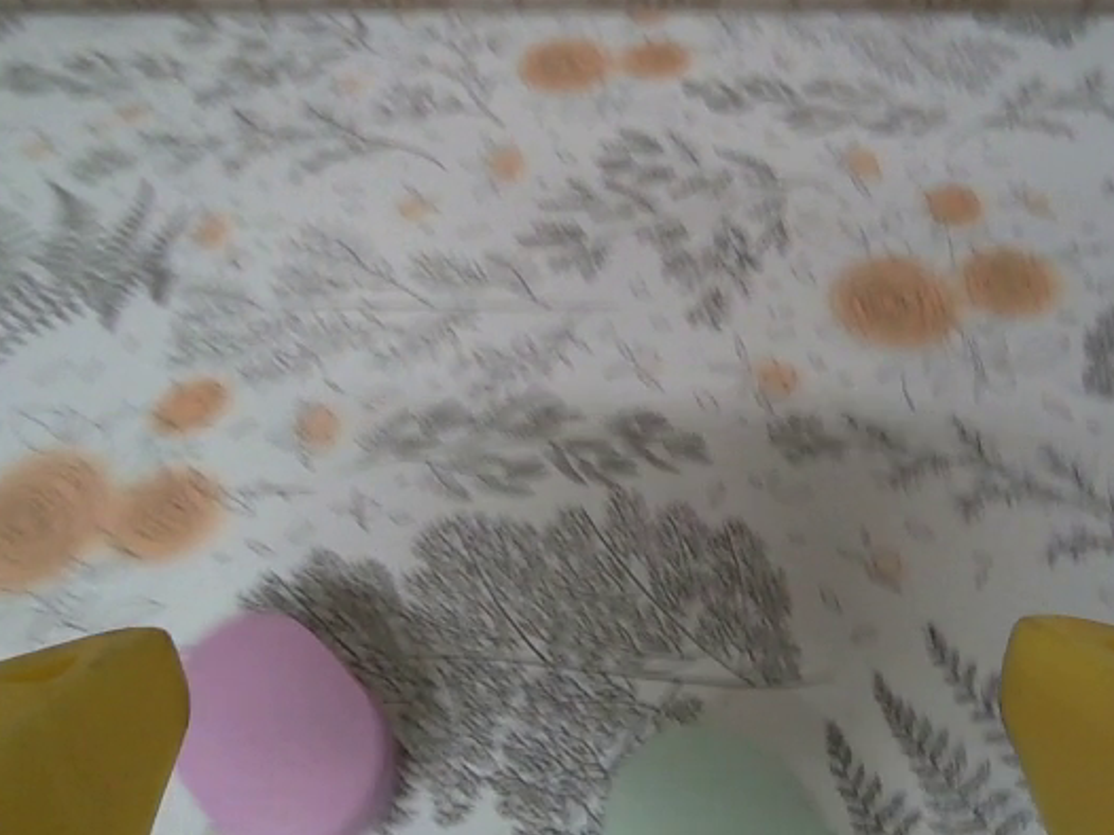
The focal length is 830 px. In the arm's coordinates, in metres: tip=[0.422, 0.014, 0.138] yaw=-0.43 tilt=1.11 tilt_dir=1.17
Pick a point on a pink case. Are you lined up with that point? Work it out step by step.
Pink case: at (286, 732)
Where the gripper would land if it went straight down: (620, 814)
Error right in the image: about -0.075 m
Error up in the image: about 0.018 m
Image right, in the arm's axes = (cos(yaw), sin(yaw)) = (cos(-0.43), sin(-0.43)) = (0.909, -0.417)
Image up, in the arm's axes = (-sin(yaw), cos(yaw)) = (0.417, 0.909)
Move = error right * image right + error up * image up = -0.075 * (0.909, -0.417) + 0.018 * (0.417, 0.909) = (-0.061, 0.048) m
Goal = tip + move = (0.422, 0.014) + (-0.061, 0.048) = (0.361, 0.062) m
Length of the move = sqrt((-0.061)^2 + 0.048^2) = 0.078 m
Lined up (within 0.02 m)? 0.078 >= 0.02, so no
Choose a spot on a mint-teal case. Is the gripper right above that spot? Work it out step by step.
Mint-teal case: at (721, 795)
Where the gripper would land if it went straight down: (620, 814)
Error right in the image: about 0.021 m
Error up in the image: about 0.003 m
Image right, in the arm's axes = (cos(yaw), sin(yaw)) = (cos(-0.43), sin(-0.43)) = (0.909, -0.417)
Image up, in the arm's axes = (-sin(yaw), cos(yaw)) = (0.417, 0.909)
Move = error right * image right + error up * image up = 0.021 * (0.909, -0.417) + 0.003 * (0.417, 0.909) = (0.020, -0.006) m
Goal = tip + move = (0.422, 0.014) + (0.020, -0.006) = (0.442, 0.008) m
Length of the move = sqrt(0.020^2 + (-0.006)^2) = 0.021 m
Lined up (within 0.02 m)? 0.021 >= 0.02, so no
